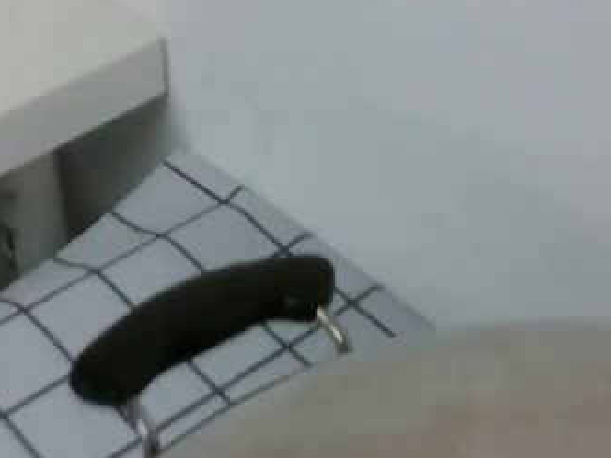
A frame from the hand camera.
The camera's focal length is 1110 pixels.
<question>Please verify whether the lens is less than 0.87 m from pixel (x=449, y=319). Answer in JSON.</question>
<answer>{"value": true}</answer>
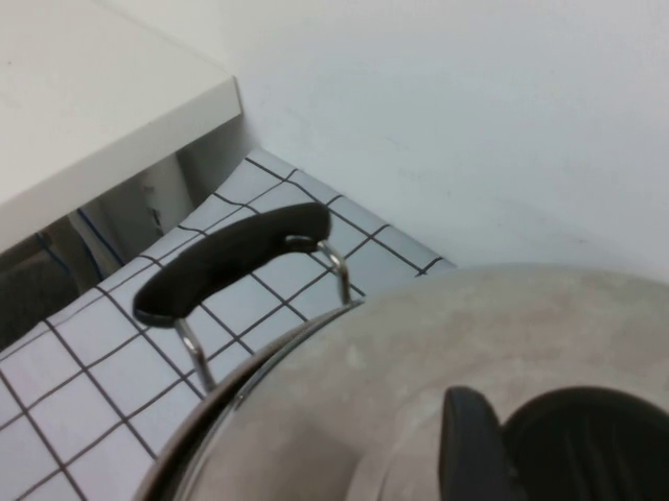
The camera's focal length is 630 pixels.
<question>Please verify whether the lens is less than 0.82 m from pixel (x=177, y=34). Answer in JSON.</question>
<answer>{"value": true}</answer>
